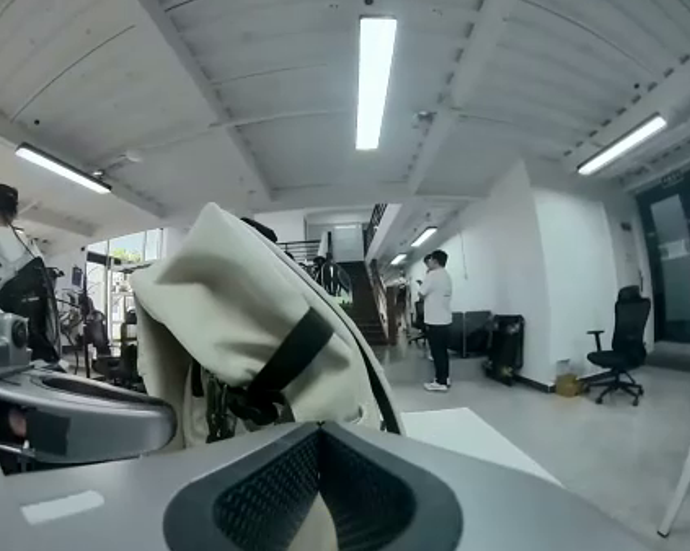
Operator: The spot at pixel 281,310 is how far from the camera?
(A) 0.11 m
(B) 0.29 m
(C) 0.48 m
(D) 0.18 m
Robot: D
Operator: which one is more distant the spot at pixel 217,171 or the spot at pixel 221,201
(A) the spot at pixel 217,171
(B) the spot at pixel 221,201
Robot: B
Operator: What's the range from the camera to the spot at pixel 110,230?
(A) 31.95 m
(B) 7.00 m
(C) 3.28 m
(D) 14.96 m
Robot: C
Operator: i need the depth for the spot at pixel 390,129
(A) 2.40 m
(B) 3.90 m
Robot: A
Operator: Let me know the depth of the spot at pixel 470,369.
(A) 0.84 m
(B) 1.62 m
(C) 3.13 m
Robot: C
Operator: For this image, determine the depth of the spot at pixel 447,198.
(A) 2.43 m
(B) 1.70 m
(C) 3.48 m
(D) 4.98 m
Robot: C
